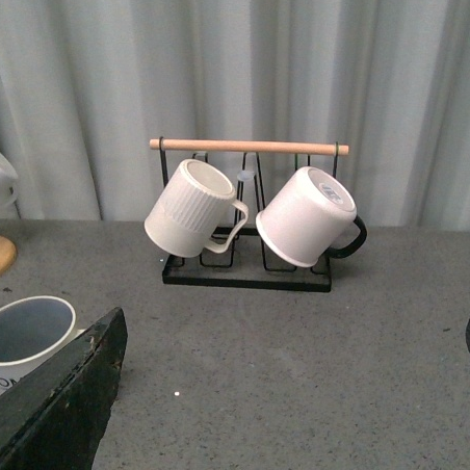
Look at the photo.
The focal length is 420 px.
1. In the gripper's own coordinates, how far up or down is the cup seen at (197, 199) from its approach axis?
139 mm down
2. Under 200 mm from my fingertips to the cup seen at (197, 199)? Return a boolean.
false
